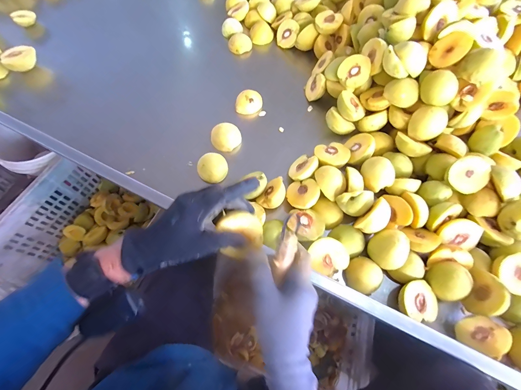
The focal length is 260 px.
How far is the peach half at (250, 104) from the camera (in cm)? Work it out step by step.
Edges: (235, 102), (263, 102)
True span: about 6.5 cm
Span in the image = 263 - 235 = 28 px
Distance from the camera = focal length * true span / span in the image = 260 * 6.5 / 28 = 60.4 cm
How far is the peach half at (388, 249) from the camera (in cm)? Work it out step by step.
Edges: (366, 249), (410, 249)
True span: about 7.1 cm
Span in the image = 410 - 366 = 44 px
Distance from the camera = focal length * true span / span in the image = 260 * 7.1 / 44 = 42.0 cm
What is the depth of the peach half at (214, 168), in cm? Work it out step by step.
Edges: (196, 168), (228, 168)
True span: about 6.4 cm
Span in the image = 228 - 196 = 32 px
Distance from the camera = focal length * true span / span in the image = 260 * 6.4 / 32 = 52.0 cm
